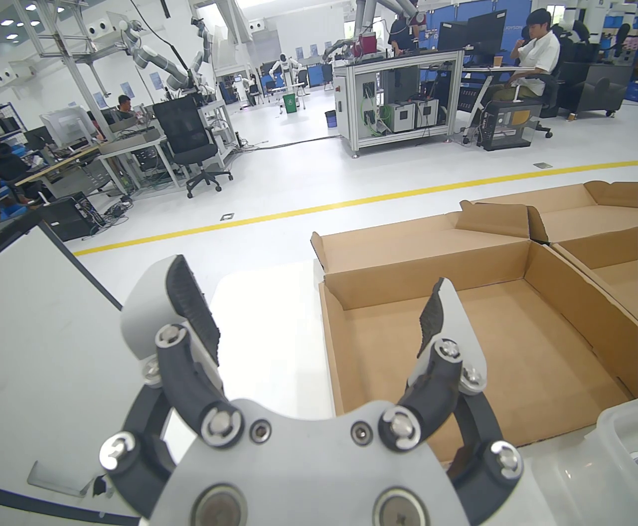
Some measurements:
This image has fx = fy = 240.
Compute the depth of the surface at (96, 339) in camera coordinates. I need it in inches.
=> Depth: 18.7 inches.
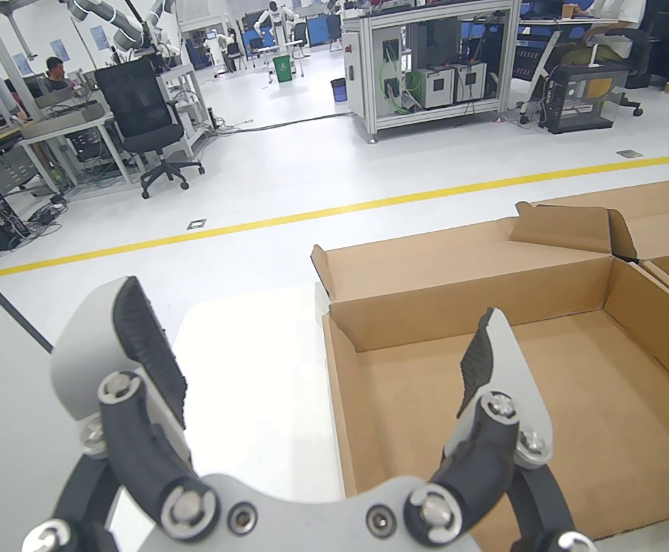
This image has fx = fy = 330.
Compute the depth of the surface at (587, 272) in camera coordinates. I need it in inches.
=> Depth: 14.2 inches.
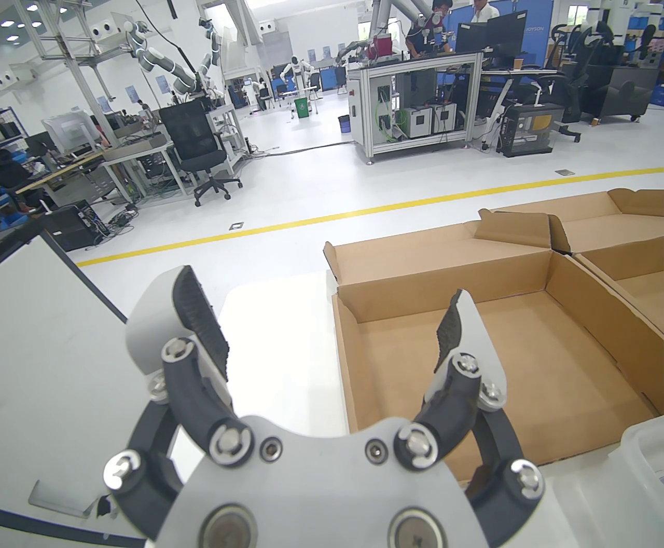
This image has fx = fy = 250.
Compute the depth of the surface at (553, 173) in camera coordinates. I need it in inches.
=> Depth: 81.0 inches.
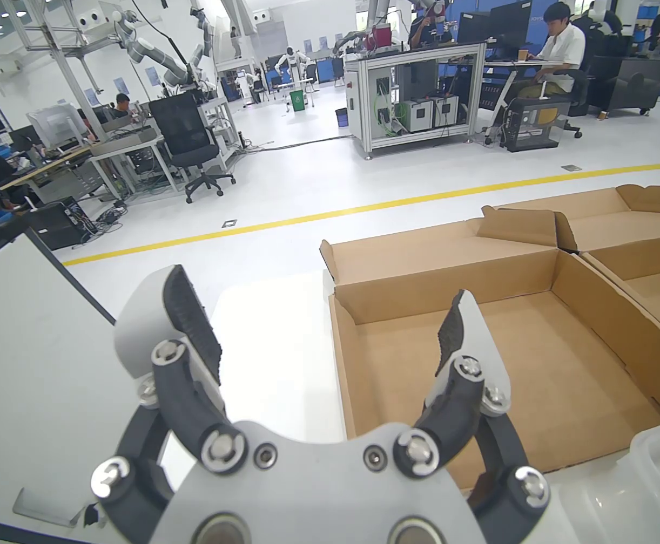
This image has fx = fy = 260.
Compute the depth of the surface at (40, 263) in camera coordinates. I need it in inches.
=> Depth: 15.8 inches.
